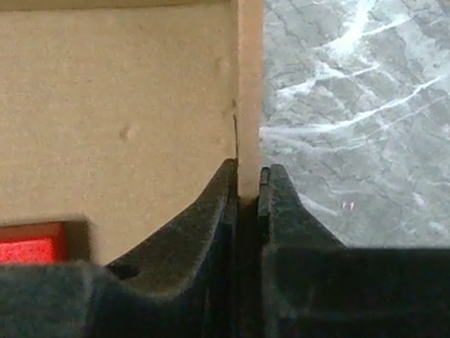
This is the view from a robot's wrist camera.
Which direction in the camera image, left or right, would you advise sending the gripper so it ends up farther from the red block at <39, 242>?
right

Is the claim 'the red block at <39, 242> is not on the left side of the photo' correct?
no

